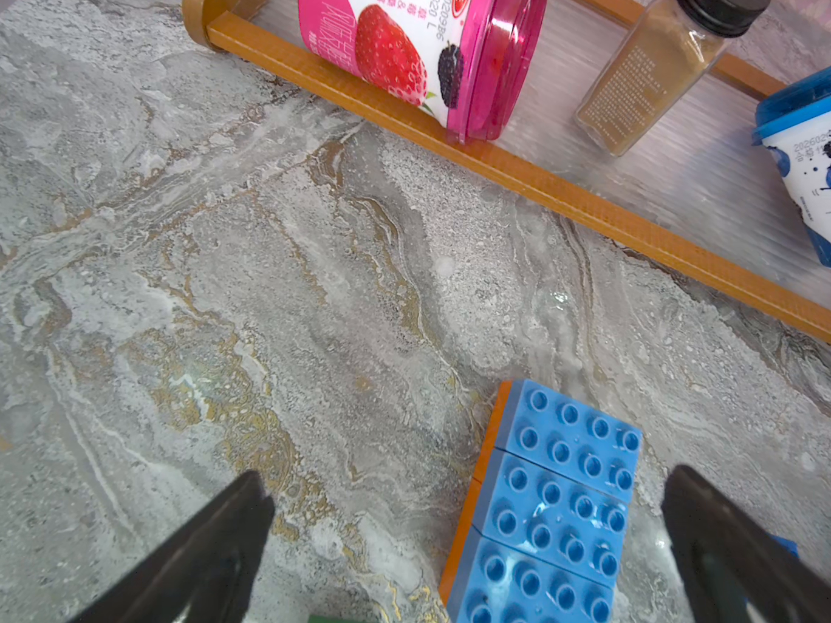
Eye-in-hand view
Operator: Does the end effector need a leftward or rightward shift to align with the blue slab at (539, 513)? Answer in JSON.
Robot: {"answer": "right"}
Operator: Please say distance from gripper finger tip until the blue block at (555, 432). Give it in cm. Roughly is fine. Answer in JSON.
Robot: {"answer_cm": 10}
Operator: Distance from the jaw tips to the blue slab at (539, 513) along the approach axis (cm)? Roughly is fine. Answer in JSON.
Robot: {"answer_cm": 5}
